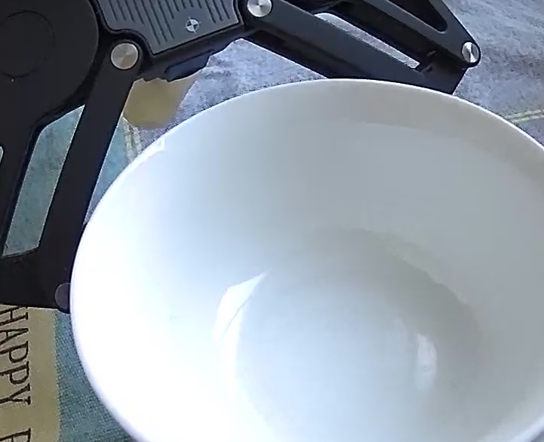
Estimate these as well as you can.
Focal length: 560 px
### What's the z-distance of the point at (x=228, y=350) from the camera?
about 13.2 cm

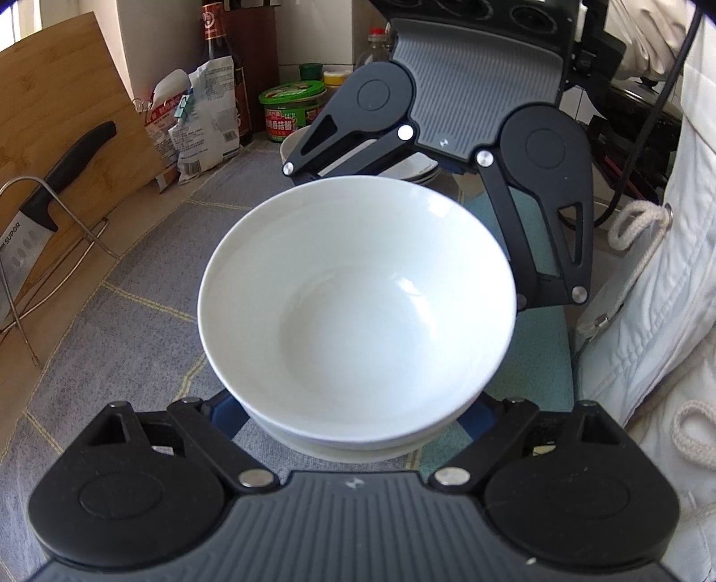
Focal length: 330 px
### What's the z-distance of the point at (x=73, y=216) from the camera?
about 22.0 cm

